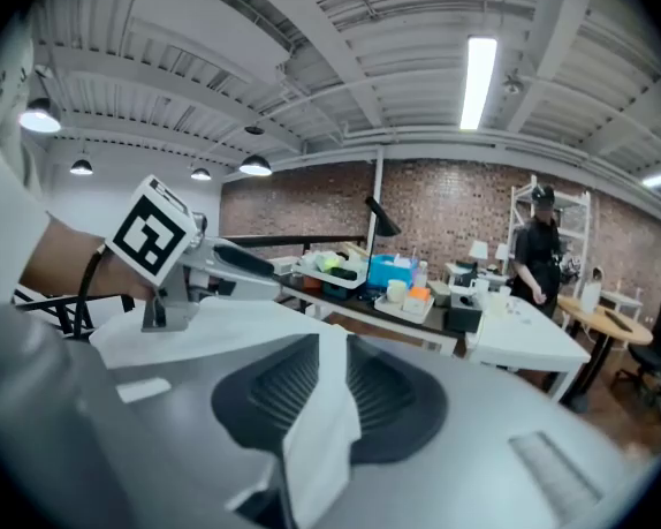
1. What's the length of the vector from the surface at (287, 183) to the surface at (209, 211) (feet)?
11.4 feet
2. Report the depth value at the surface at (439, 216). Use feet.
7.6 feet
3. Depth to the surface at (457, 320), please. Use feet.
1.8 feet
4. Tell me which of the surface at (244, 282) and the surface at (366, 186) sits nearer to the lens.
the surface at (244, 282)
5. What's the depth of the surface at (209, 211) in this frame (feet)?
16.9 feet
